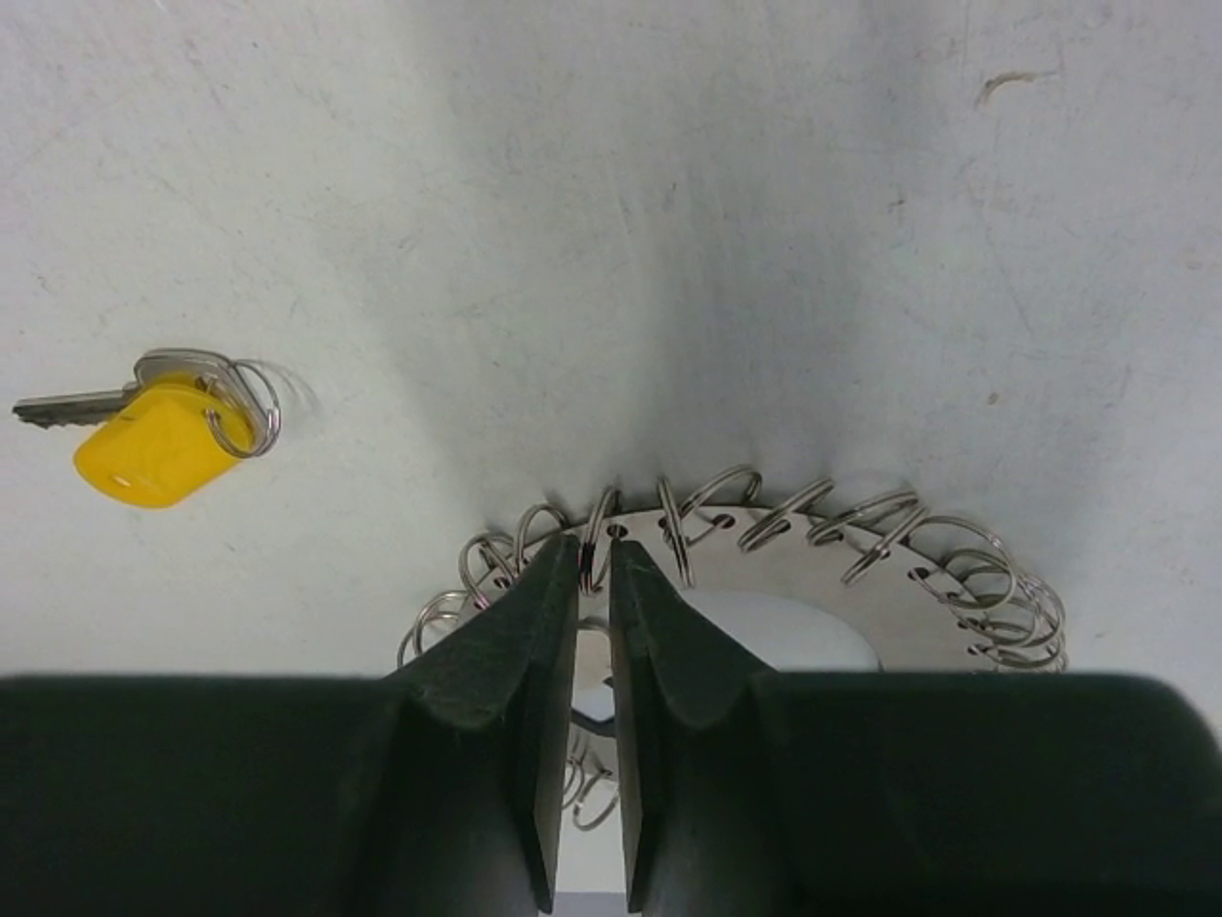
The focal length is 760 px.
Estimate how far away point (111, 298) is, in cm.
13.1
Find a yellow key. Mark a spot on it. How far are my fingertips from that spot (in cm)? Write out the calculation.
Where the fingertips would meet: pixel (592, 551), depth: about 14.9 cm
Yellow key: pixel (155, 453), depth: about 15.1 cm
Forward = object depth - fingertip depth = 15.1 - 14.9 = 0.2 cm
Right of the fingertips: about -8.9 cm
Down from the fingertips: about -1.9 cm
Distance = sqrt(forward^2 + right^2 + down^2) = sqrt(0.2^2 + (-8.9)^2 + (-1.9)^2) = 9.1 cm
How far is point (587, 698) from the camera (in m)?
0.21
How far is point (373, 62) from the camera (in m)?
0.10
